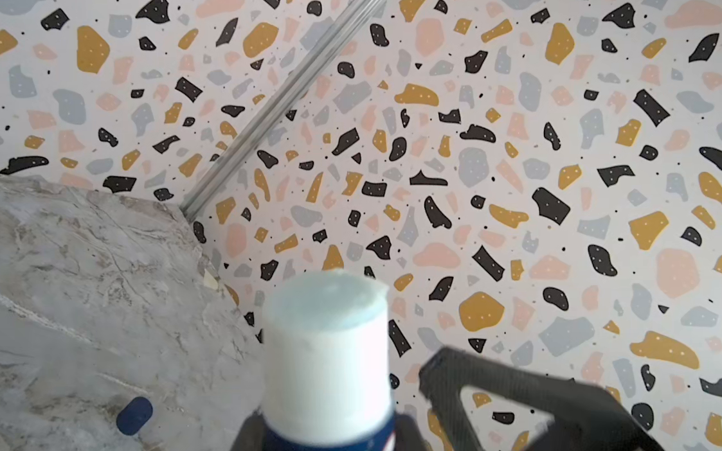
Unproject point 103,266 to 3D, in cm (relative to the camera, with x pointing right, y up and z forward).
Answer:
(-34.0, -4.9, 55.0)

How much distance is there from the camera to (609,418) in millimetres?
157

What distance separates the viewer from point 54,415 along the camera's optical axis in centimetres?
38.4

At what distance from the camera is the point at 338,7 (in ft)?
2.424

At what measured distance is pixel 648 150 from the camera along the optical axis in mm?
646

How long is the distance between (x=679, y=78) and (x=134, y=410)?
0.810 meters

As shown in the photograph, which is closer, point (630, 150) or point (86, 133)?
point (86, 133)

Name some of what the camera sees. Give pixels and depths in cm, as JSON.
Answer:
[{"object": "small dark blue cap", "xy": [135, 415], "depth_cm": 42.7}]

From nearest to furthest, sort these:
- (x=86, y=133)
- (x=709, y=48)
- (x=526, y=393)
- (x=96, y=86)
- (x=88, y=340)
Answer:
(x=526, y=393) → (x=88, y=340) → (x=96, y=86) → (x=86, y=133) → (x=709, y=48)

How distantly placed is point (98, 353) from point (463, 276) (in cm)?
51.2

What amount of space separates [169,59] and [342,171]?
33.0 cm

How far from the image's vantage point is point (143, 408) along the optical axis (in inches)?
17.14

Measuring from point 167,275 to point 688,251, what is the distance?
0.741m

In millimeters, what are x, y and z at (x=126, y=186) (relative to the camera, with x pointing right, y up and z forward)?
(-401, 63, 710)

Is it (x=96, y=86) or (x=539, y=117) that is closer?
(x=96, y=86)

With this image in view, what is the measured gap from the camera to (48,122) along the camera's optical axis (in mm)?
536

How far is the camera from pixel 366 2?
749mm

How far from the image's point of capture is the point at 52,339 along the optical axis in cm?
42.9
